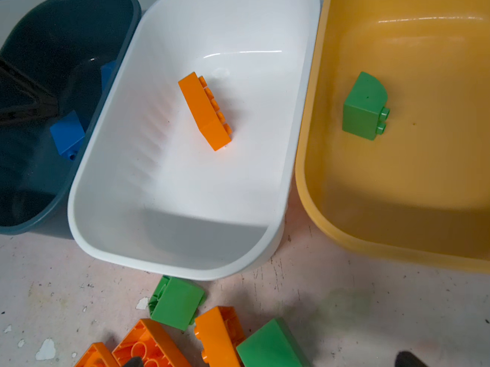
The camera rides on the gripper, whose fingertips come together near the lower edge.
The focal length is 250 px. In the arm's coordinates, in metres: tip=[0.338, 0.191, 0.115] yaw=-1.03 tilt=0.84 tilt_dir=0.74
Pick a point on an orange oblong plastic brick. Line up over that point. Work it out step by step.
Orange oblong plastic brick: at (220, 333)
Spot straight below the gripper: (289, 347)
Gap right in the picture ≈ -0.046 m
Gap up in the picture ≈ 0.008 m
Picture right, in the arm's axes = (cos(yaw), sin(yaw)) = (cos(-1.03), sin(-1.03)) = (0.515, -0.857)
Picture up, in the arm's axes = (-sin(yaw), cos(yaw)) = (0.857, 0.515)
Move = gap right * picture right + gap up * picture up = -0.046 * (0.515, -0.857) + 0.008 * (0.857, 0.515) = (-0.017, 0.044) m
New position = tip + move = (0.338, 0.191) + (-0.017, 0.044) = (0.321, 0.235) m
Length of the move = sqrt((-0.017)^2 + 0.044^2) = 0.047 m
Already lined up (within 0.02 m)? 0.047 >= 0.02, so no
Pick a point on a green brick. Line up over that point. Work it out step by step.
Green brick: at (274, 361)
Spot straight below the gripper: (289, 347)
Gap right in the picture ≈ -0.010 m
Gap up in the picture ≈ -0.007 m
Picture right, in the arm's axes = (cos(yaw), sin(yaw)) = (cos(-1.03), sin(-1.03)) = (0.515, -0.857)
Picture up, in the arm's axes = (-sin(yaw), cos(yaw)) = (0.857, 0.515)
Move = gap right * picture right + gap up * picture up = -0.010 * (0.515, -0.857) + (-0.007) * (0.857, 0.515) = (-0.011, 0.005) m
New position = tip + move = (0.338, 0.191) + (-0.011, 0.005) = (0.327, 0.196) m
Length of the move = sqrt((-0.011)^2 + 0.005^2) = 0.012 m
Already lined up (within 0.02 m)? 0.012 < 0.02, so yes
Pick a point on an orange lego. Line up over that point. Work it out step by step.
Orange lego: at (214, 129)
Spot straight below the gripper: (289, 347)
Gap right in the picture ≈ -0.059 m
Gap up in the picture ≈ 0.165 m
Picture right, in the arm's axes = (cos(yaw), sin(yaw)) = (cos(-1.03), sin(-1.03)) = (0.515, -0.857)
Picture up, in the arm's axes = (-sin(yaw), cos(yaw)) = (0.857, 0.515)
Move = gap right * picture right + gap up * picture up = -0.059 * (0.515, -0.857) + 0.165 * (0.857, 0.515) = (0.111, 0.136) m
New position = tip + move = (0.338, 0.191) + (0.111, 0.136) = (0.449, 0.327) m
Length of the move = sqrt(0.111^2 + 0.136^2) = 0.176 m
Already lined up (within 0.02 m)? 0.176 >= 0.02, so no
